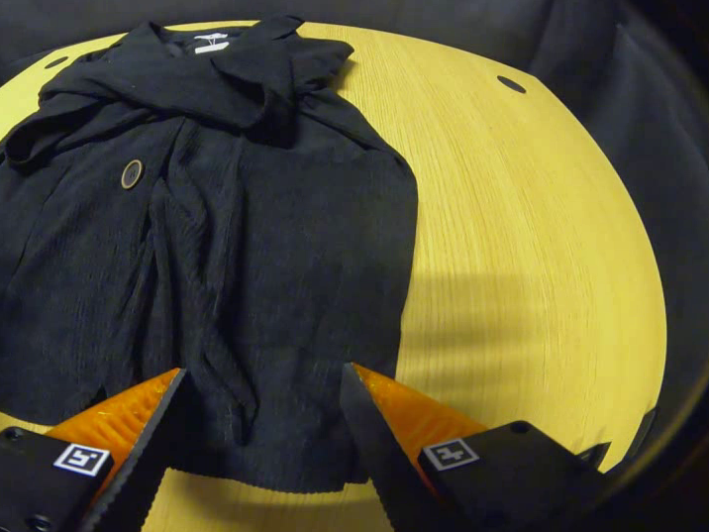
Prompt: Assess if the yellow table seen at (522, 242) is at a larger distance from the camera than the black garment seen at (195, 242). Format: JSON
Response: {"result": true}

Prompt: What's the camera's distance to pixel (197, 311)? Report lengths in meters. Round it. Format: JSON
Response: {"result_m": 0.15}

Prompt: Tell me how far into the scene pixel (104, 446) sits, measured from the camera. Report lengths in meters. Round it. Format: JSON
Response: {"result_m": 0.06}

Prompt: Camera-to-pixel (216, 247) range? Report lengths in meters. Round it. Format: JSON
Response: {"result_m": 0.17}

Prompt: Which is closer to where the photo was taken from, pixel (385, 464) or pixel (221, 242)? Format: JSON
Response: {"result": "pixel (385, 464)"}

Prompt: Checking: how far is pixel (81, 341) from my camera right now? Report lengths in meters. Round it. Format: JSON
Response: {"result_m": 0.13}

Prompt: Kindly provide the distance between the yellow table seen at (522, 242) and the black garment seen at (195, 242). Report lengths in meters. Round it. Format: JSON
Response: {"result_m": 0.22}

